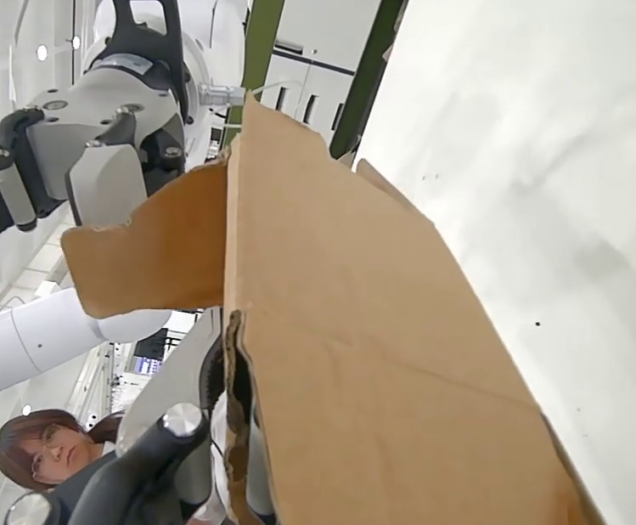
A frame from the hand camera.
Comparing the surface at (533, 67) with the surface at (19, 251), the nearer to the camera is the surface at (533, 67).
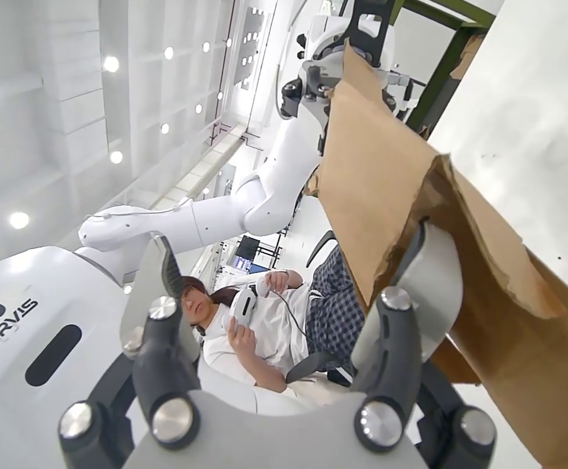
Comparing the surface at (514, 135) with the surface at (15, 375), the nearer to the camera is the surface at (15, 375).
